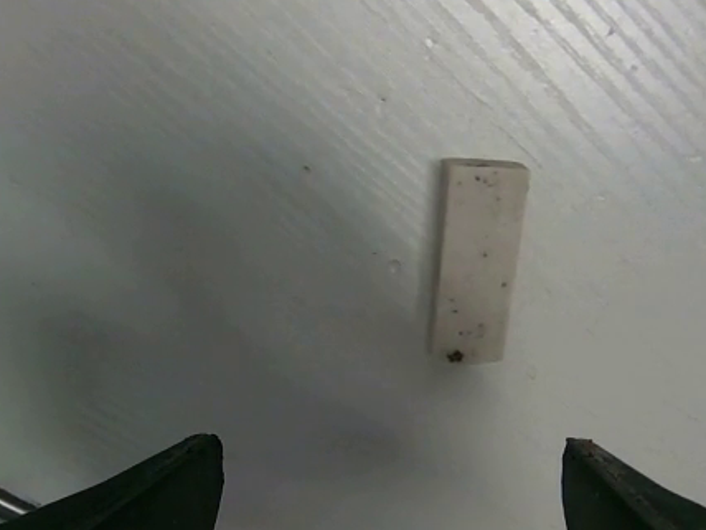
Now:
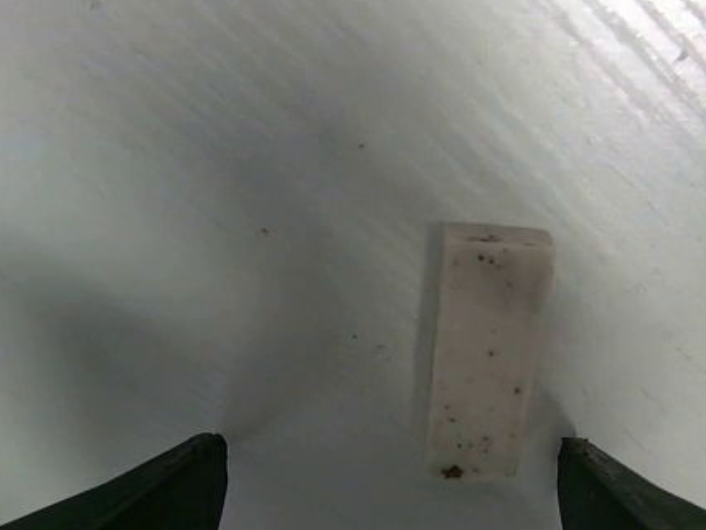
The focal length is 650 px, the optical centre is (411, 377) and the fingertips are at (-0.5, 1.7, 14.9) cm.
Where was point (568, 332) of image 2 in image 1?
[537, 242]
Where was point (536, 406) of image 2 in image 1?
[515, 305]
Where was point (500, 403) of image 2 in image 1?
[491, 295]
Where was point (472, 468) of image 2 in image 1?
[470, 351]
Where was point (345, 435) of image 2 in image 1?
[364, 337]
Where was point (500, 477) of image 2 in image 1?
[492, 359]
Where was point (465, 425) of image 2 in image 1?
[465, 314]
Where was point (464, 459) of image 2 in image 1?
[464, 345]
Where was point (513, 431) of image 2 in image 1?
[501, 319]
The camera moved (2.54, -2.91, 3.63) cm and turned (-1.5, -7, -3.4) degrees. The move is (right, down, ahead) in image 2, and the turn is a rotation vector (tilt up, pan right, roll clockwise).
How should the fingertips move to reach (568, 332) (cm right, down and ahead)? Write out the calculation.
In image 1: (537, 242)
Lens distortion: small
With the camera's turn undone = (537, 242) rotated by (1.5, 7, 3.4) degrees = (632, 230)
Parallax in y = 230 - 332 = -102 px
Pixels from centre = 230 - 377 = -147 px
Depth = (focal length * move down - pixels from centre * move ahead) / parallax = (650 * (-2.91) - (-147) * 3.63) / (-102) = (-1891.5 - (-533.61)) / (-102) = -1357.89 / (-102) = 13.3 cm
Right of the camera = (x - centre x) * depth / focal length = (568 - 411) * 13.3 / 650 = 3.2 cm
Down from the camera = (y - centre y) * depth / focal length = (332 - 377) * 13.3 / 650 = -0.9 cm
Offset = (right, down, depth) - fingertips = (3.2, -0.9, 13.3) - (-0.5, 1.7, 14.9) = (3.7, -2.6, -1.6) cm
Between the fingers? no
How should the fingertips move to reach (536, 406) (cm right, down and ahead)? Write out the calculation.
In image 1: (515, 305)
Lens distortion: small
With the camera's turn undone = (515, 305) rotated by (1.5, 7, 3.4) degrees = (604, 294)
Parallax in y = 294 - 406 = -112 px
Pixels from centre = 294 - 377 = -83 px
Depth = (focal length * move down - pixels from centre * move ahead) / parallax = (650 * (-2.91) - (-83) * 3.63) / (-112) = (-1891.5 - (-301.29)) / (-112) = -1590.21 / (-112) = 14.2 cm
Right of the camera = (x - centre x) * depth / focal length = (536 - 411) * 14.2 / 650 = 2.7 cm
Down from the camera = (y - centre y) * depth / focal length = (406 - 377) * 14.2 / 650 = 0.6 cm
Offset = (right, down, depth) - fingertips = (2.7, 0.6, 14.2) - (-0.5, 1.7, 14.9) = (3.2, -1.1, -0.7) cm
Between the fingers? maybe
